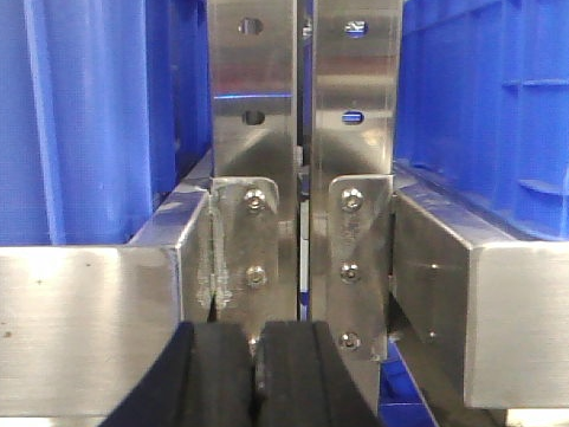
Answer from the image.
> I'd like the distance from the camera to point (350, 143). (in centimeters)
34.4 centimeters
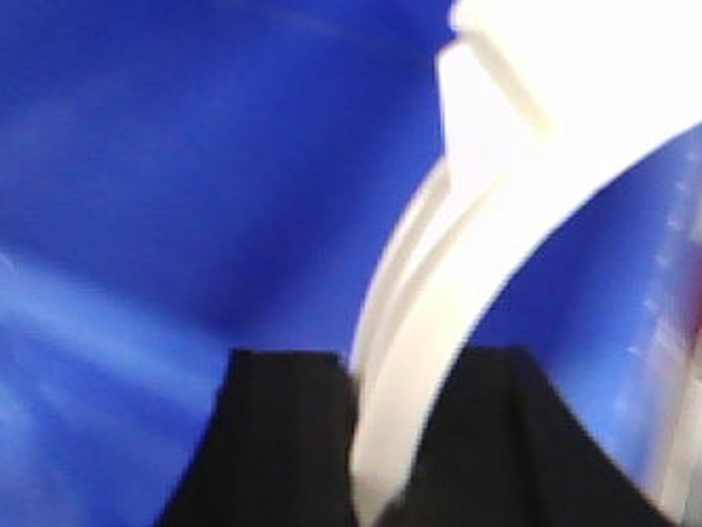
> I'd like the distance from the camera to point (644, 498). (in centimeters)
9.1 centimeters
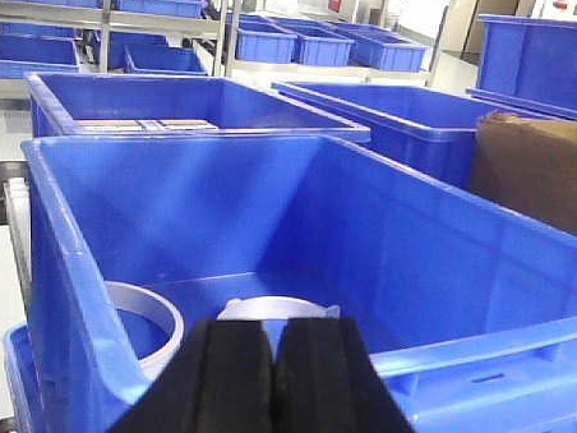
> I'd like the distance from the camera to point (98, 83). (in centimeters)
95.3 centimeters
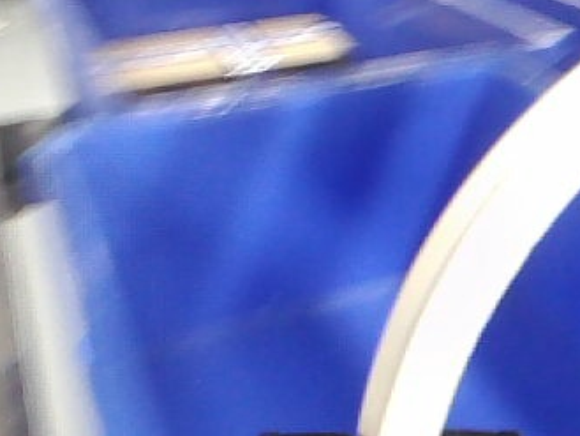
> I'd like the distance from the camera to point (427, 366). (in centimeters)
10.6 centimeters
